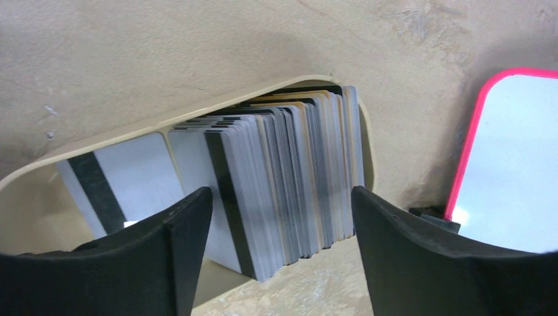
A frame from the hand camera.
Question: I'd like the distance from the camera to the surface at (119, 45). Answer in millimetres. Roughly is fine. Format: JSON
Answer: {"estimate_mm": 146}

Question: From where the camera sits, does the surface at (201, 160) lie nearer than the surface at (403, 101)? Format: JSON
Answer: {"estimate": true}

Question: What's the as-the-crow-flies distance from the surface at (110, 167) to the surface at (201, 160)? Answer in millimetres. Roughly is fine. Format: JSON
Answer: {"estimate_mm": 56}

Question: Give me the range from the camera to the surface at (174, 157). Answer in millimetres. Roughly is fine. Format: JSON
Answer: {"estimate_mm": 164}

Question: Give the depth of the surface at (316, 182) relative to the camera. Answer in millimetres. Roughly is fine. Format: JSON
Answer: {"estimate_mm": 144}

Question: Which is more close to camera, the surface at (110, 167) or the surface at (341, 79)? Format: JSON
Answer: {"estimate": "surface at (110, 167)"}

